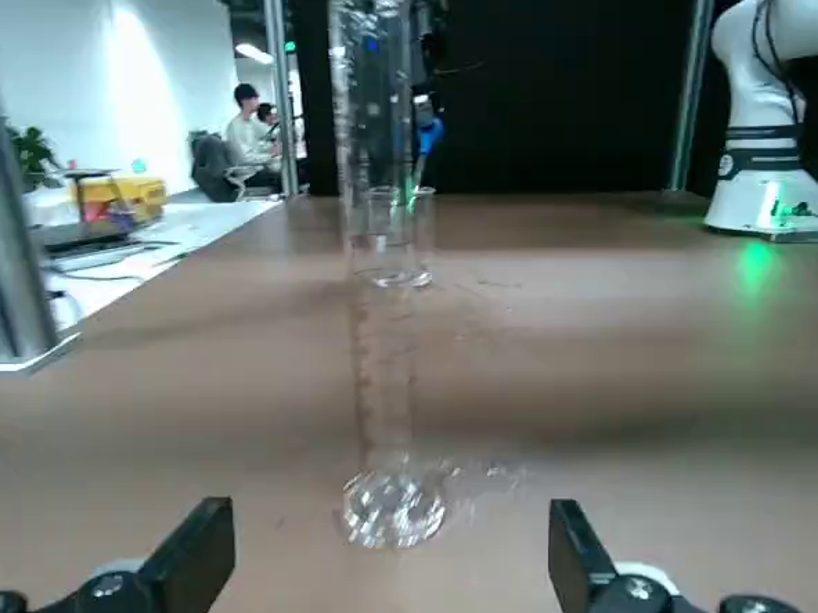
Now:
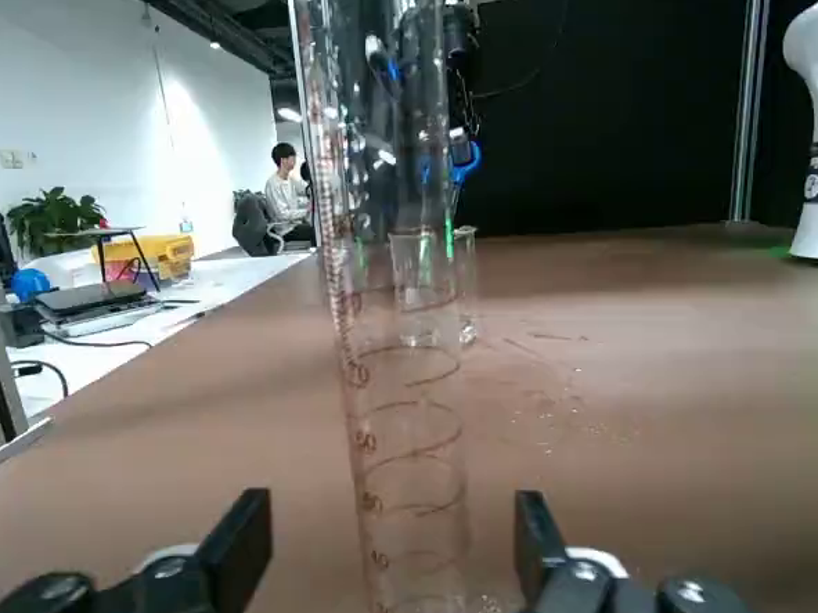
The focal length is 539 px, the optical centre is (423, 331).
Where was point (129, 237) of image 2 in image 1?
[107, 179]
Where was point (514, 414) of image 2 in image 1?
[459, 339]
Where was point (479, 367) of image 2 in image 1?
[434, 305]
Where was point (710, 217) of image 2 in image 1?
[651, 186]
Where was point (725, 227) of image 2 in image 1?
[663, 195]
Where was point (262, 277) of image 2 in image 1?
[236, 222]
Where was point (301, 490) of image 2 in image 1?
[297, 386]
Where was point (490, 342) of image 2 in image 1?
[443, 286]
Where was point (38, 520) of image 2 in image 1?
[95, 404]
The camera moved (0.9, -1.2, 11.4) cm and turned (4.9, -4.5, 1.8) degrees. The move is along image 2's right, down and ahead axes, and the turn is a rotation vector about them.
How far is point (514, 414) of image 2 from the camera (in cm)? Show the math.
In image 1: (459, 339)
Lens distortion: small
Corrected for the turn = (459, 339) rotated by (-4.9, 4.5, -1.8) degrees = (503, 384)
Shift in y = 384 - 414 = -30 px
Pixels from centre = 384 - 331 = 53 px
Depth = (focal length × move down - pixels from centre × move ahead) / shift = (539 × (-1.2) - 53 × 11.4) / (-30) = (-646.8 - 604.2) / (-30) = -1251 / (-30) = 41.7 cm
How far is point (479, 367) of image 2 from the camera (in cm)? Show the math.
In image 1: (434, 305)
Lens distortion: small
Corrected for the turn = (434, 305) rotated by (-4.9, 4.5, -1.8) degrees = (476, 350)
Shift in y = 350 - 367 = -17 px
Pixels from centre = 350 - 331 = 19 px
Depth = (focal length × move down - pixels from centre × move ahead) / shift = (539 × (-1.2) - 19 × 11.4) / (-17) = (-646.8 - 216.6) / (-17) = -863.4 / (-17) = 50.8 cm
